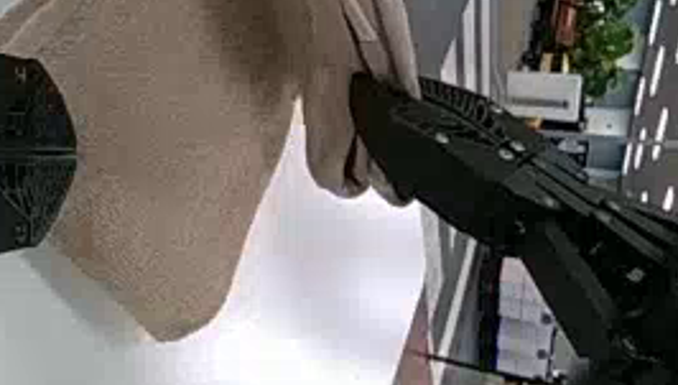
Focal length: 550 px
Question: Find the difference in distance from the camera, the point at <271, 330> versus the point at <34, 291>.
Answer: approximately 21.0 centimeters

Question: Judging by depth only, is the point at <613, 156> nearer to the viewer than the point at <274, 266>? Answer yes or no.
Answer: no

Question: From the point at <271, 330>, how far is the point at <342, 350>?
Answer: approximately 18.3 centimeters

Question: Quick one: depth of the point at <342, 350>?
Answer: approximately 58.9 centimeters

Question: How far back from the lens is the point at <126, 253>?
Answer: approximately 23.9 centimeters

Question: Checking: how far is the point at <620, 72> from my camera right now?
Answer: approximately 961.7 centimeters

